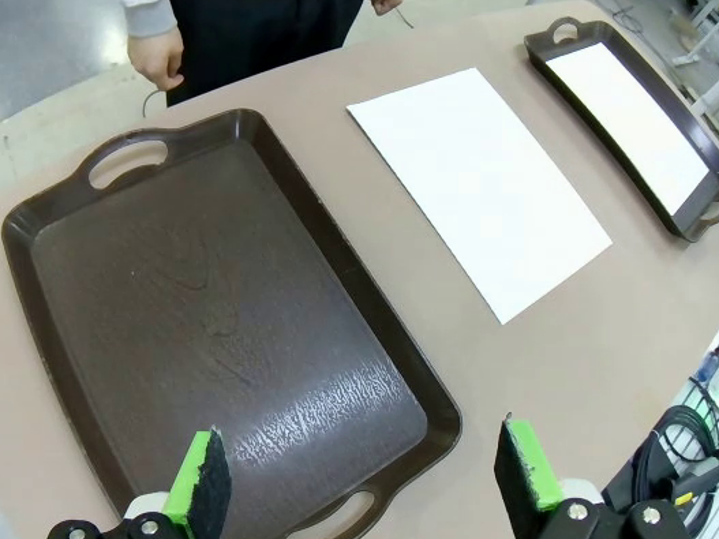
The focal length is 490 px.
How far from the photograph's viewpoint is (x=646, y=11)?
2.789m

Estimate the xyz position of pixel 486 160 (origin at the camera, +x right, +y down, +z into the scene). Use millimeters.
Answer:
(151, -130, 566)

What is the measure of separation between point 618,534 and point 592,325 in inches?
18.56

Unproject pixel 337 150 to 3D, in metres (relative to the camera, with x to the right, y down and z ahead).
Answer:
(-0.023, -0.128, 0.521)

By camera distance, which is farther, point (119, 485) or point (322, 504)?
point (322, 504)

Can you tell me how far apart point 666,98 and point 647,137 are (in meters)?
0.137

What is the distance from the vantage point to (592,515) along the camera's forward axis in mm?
87

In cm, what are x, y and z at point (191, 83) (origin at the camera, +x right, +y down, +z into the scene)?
(-28.3, -31.7, 76.7)

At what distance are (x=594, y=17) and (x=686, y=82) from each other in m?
2.441

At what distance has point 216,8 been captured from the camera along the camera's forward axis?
2.036 feet

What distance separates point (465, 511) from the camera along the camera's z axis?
40.1cm

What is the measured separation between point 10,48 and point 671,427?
235.6cm

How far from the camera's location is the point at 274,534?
355 mm

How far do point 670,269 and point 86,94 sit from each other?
5.756 feet

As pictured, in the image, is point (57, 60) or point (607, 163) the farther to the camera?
point (57, 60)

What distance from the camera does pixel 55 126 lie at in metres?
1.404

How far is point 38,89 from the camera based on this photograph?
4.716 feet

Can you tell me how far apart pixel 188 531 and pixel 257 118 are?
0.449 m

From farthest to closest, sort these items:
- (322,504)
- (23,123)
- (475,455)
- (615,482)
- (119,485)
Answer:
(23,123)
(615,482)
(475,455)
(322,504)
(119,485)

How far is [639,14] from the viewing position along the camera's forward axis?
8.942 feet

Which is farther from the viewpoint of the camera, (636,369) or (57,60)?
(57,60)

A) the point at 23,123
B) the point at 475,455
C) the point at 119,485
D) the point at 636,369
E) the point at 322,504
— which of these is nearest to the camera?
the point at 119,485

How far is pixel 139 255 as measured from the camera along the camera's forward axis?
0.420 metres
